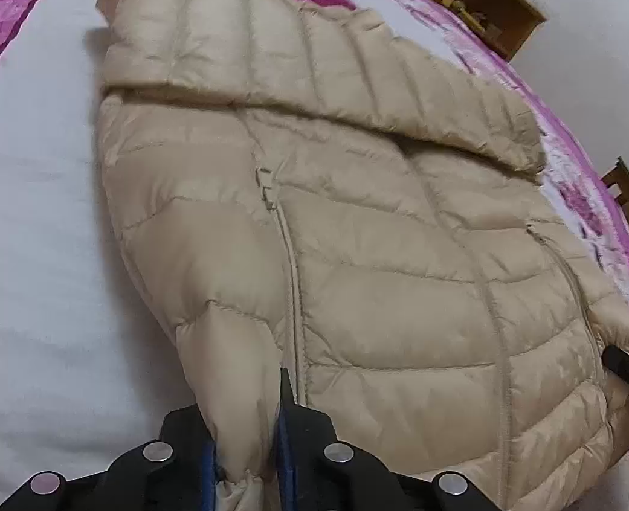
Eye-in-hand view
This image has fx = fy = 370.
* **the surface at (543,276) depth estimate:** 25 cm
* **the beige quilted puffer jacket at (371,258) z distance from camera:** 18 cm
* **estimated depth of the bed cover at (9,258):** 12 cm
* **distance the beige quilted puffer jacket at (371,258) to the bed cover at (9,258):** 17 cm
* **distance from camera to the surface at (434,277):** 19 cm
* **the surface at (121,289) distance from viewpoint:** 14 cm
